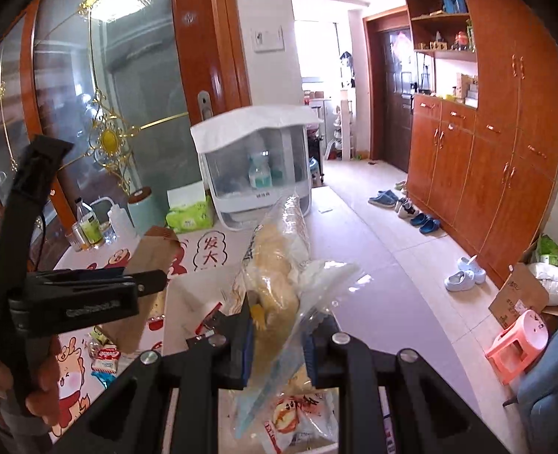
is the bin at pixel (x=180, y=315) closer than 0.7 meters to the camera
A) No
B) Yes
B
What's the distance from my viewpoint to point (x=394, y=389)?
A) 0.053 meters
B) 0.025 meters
A
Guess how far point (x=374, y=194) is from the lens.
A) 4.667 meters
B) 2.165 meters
B
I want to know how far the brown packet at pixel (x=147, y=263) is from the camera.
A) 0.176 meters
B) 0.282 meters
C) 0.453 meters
A
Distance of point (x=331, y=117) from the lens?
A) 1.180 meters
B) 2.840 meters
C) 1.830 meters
B
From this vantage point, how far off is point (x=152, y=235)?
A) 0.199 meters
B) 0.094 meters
A
